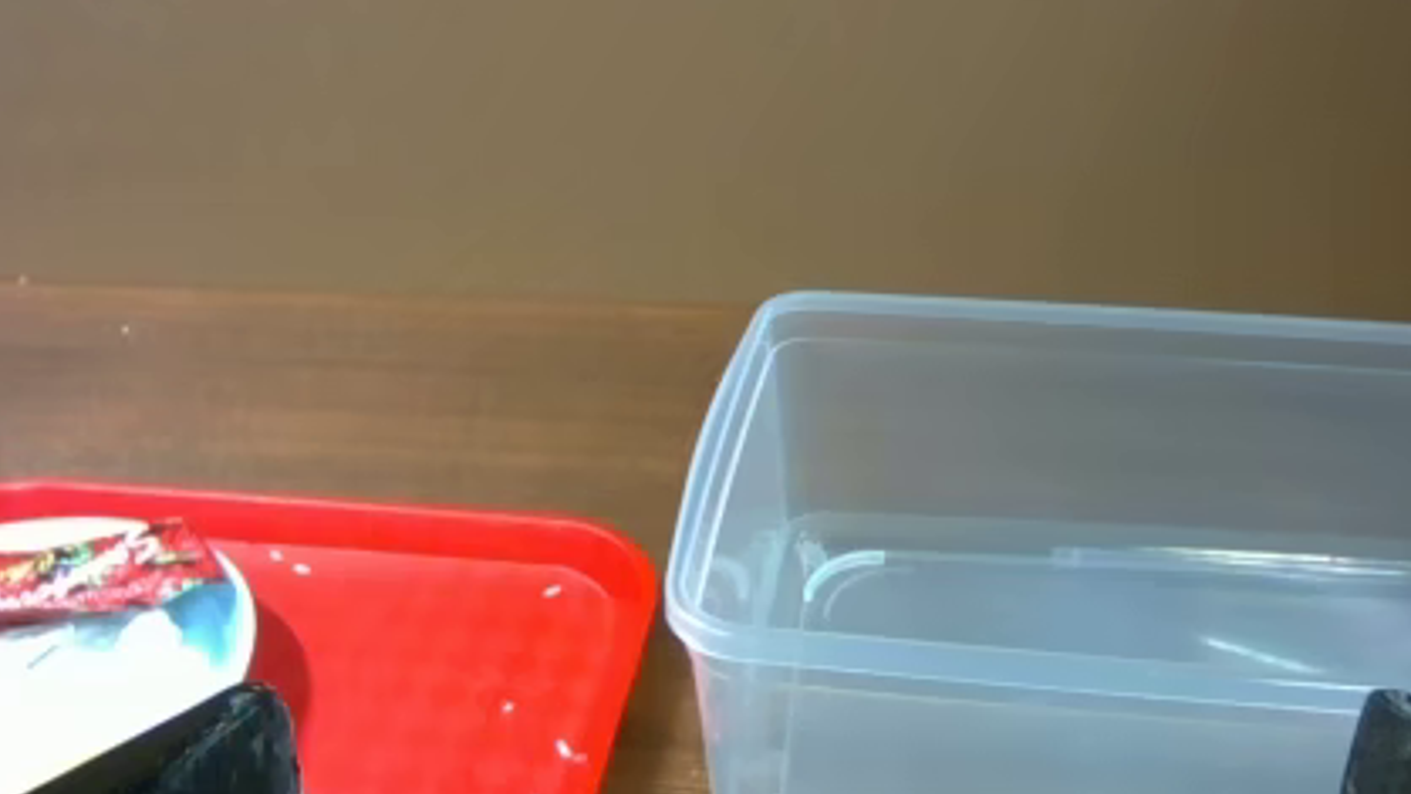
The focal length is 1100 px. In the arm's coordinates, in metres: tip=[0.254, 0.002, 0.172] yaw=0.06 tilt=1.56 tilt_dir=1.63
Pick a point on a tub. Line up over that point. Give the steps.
Tub: at (1237, 582)
Where the gripper would land: below the picture
Error right in the picture ≈ 0.161 m
Error up in the picture ≈ 0.262 m
Picture right, in the arm's axes = (cos(yaw), sin(yaw)) = (cos(0.06), sin(0.06)) = (0.998, 0.060)
Picture up, in the arm's axes = (-sin(yaw), cos(yaw)) = (-0.060, 0.998)
Move = error right * picture right + error up * picture up = 0.161 * (0.998, 0.060) + 0.262 * (-0.060, 0.998) = (0.145, 0.271) m
New position = tip + move = (0.254, 0.002) + (0.145, 0.271) = (0.399, 0.273) m
Length of the move = sqrt(0.145^2 + 0.271^2) = 0.307 m
Already lined up (within 0.02 m)? 0.307 >= 0.02, so no
